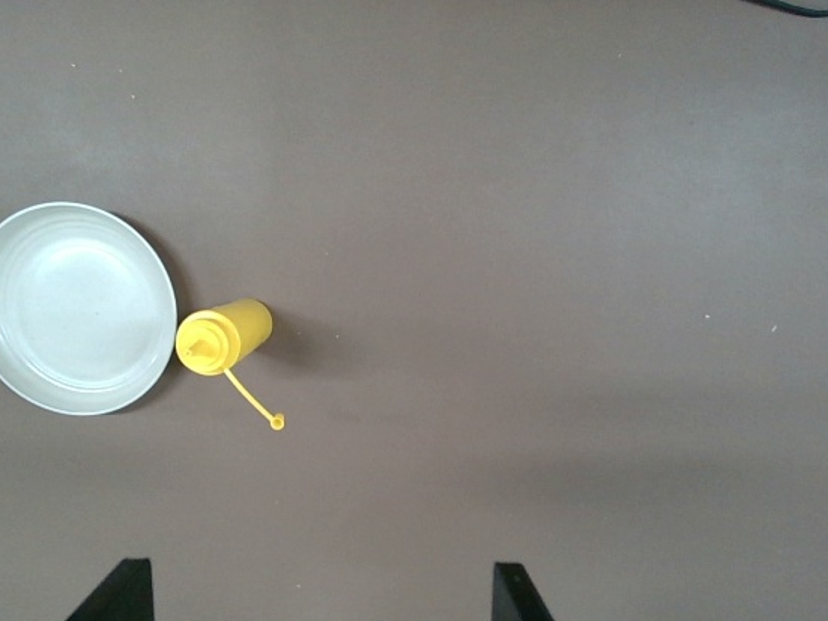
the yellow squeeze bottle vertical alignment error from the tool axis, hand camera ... 5 centimetres up.
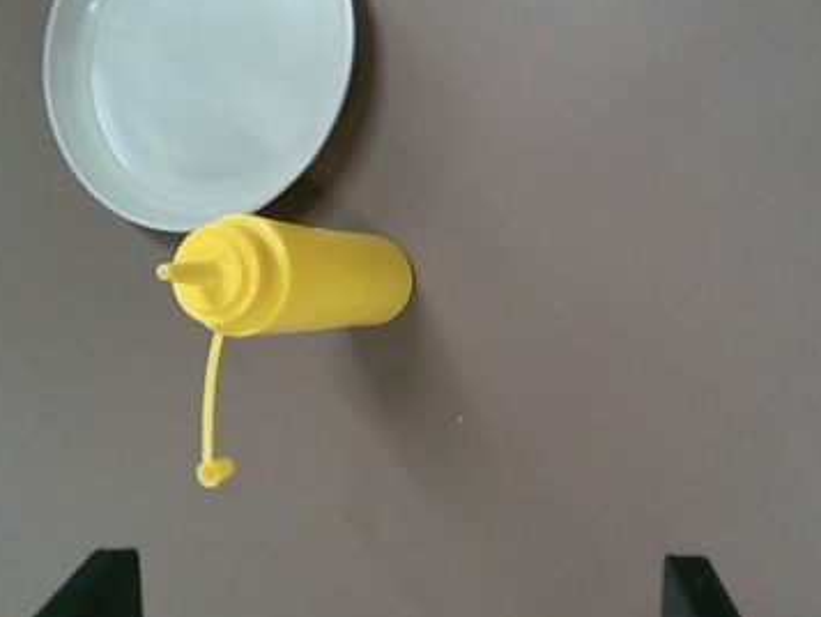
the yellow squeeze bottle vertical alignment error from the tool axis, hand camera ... 3 centimetres up.
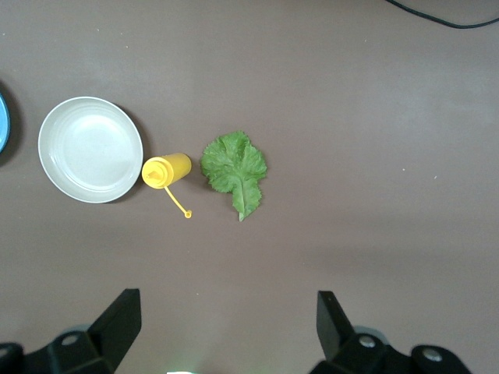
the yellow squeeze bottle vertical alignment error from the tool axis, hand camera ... 5 centimetres up.
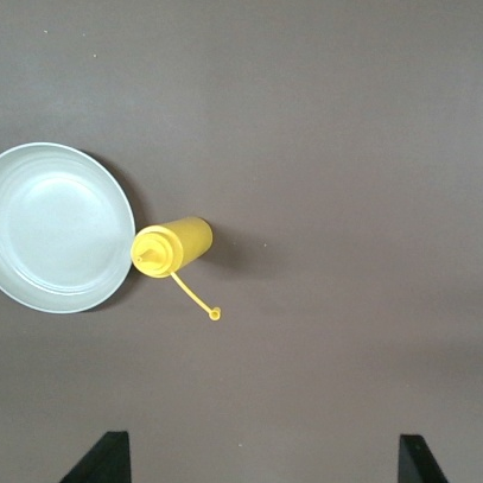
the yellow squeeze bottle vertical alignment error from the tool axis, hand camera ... 6 centimetres up.
